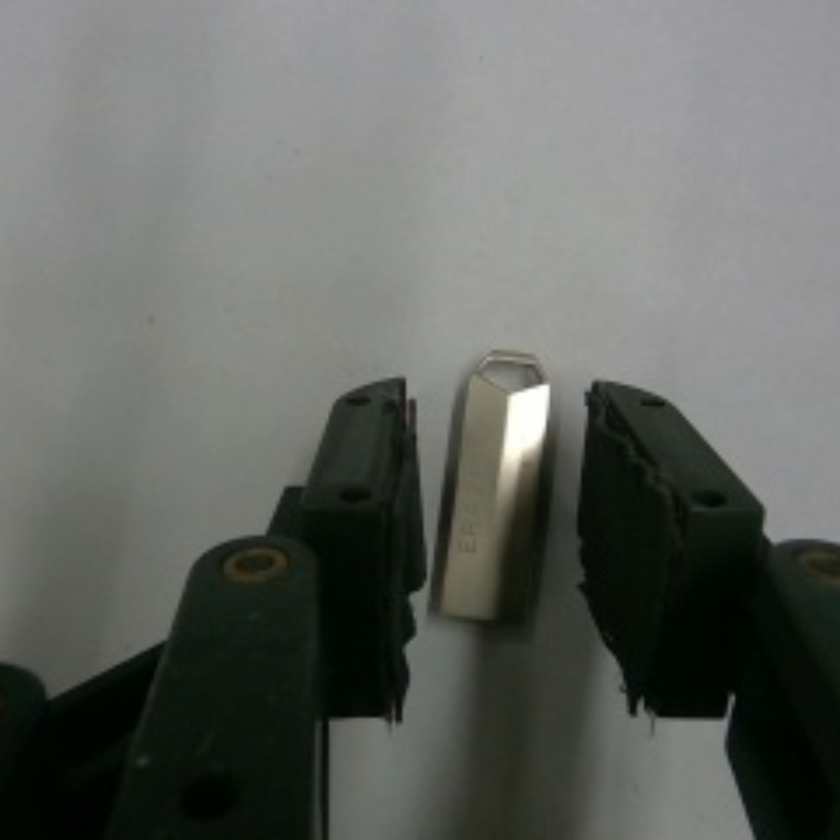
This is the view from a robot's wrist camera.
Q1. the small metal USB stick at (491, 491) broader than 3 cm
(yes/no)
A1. no

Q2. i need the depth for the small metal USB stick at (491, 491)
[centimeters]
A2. approximately 10.9 cm

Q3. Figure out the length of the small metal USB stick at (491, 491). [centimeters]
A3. approximately 3.9 cm

